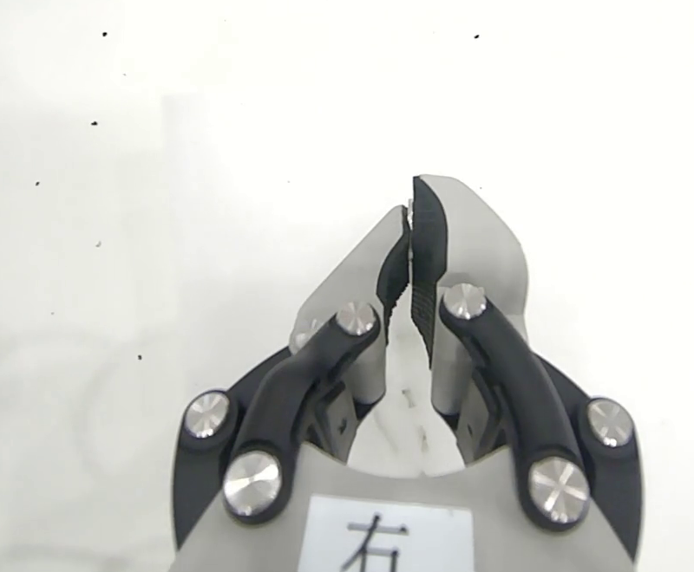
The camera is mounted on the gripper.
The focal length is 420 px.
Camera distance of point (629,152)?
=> About 17.2 centimeters
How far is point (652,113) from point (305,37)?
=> About 17.1 centimeters
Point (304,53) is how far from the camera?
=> About 17.9 centimeters
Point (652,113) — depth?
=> About 17.3 centimeters
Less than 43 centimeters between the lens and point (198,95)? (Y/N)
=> Y
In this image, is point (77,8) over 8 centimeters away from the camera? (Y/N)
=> Y
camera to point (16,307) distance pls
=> About 18.3 centimeters
